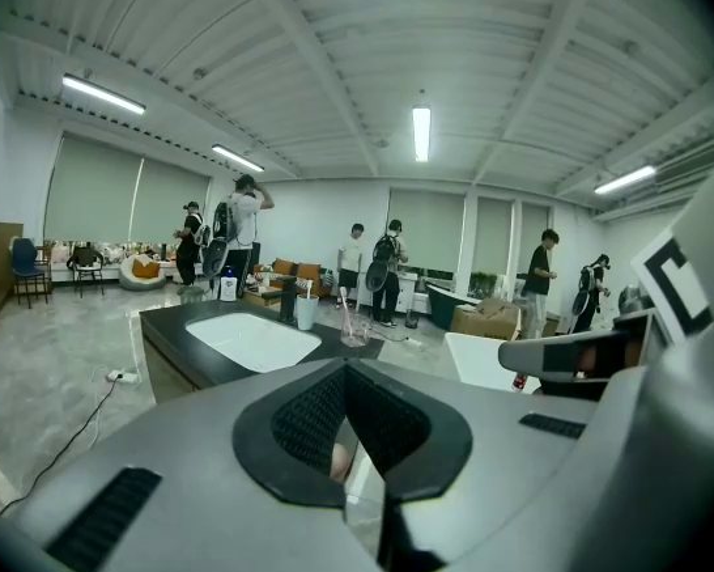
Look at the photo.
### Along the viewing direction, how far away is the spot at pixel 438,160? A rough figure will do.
118 in from the camera.

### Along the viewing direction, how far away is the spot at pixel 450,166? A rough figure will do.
124 in from the camera.

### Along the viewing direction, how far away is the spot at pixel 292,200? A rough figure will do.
170 in from the camera.

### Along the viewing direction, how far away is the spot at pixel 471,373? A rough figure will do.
34 in from the camera.

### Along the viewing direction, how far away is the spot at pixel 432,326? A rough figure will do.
129 in from the camera.

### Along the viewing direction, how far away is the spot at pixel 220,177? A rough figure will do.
151 in from the camera.

